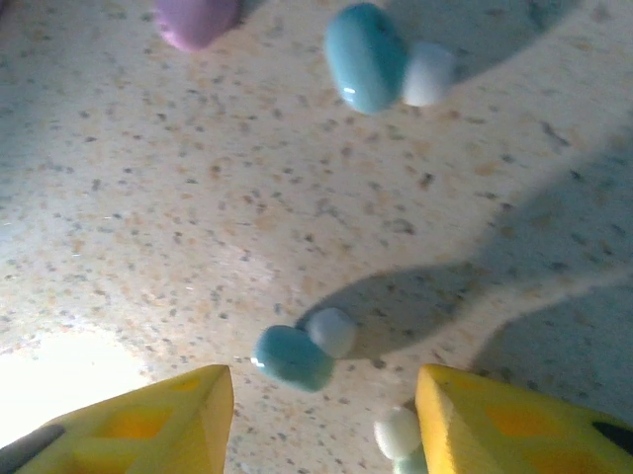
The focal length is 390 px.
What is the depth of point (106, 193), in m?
0.124
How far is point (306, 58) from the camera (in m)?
0.092
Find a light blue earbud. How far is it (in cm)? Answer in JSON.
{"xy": [295, 357], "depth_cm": 9.5}
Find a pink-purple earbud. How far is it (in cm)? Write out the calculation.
Pixel: (196, 18)
Edge pixels: (156, 25), (234, 25)
Size in pixels = 234 - 156 = 78 px
Actual size ~ 1.9 cm
Distance = focal length * actual size / size in pixels = 390 * 1.9 / 78 = 9.5 cm
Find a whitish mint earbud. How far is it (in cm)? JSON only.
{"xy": [399, 433], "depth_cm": 10.2}
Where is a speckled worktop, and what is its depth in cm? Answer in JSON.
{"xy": [148, 197], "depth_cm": 11.8}
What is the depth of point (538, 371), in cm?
8.7
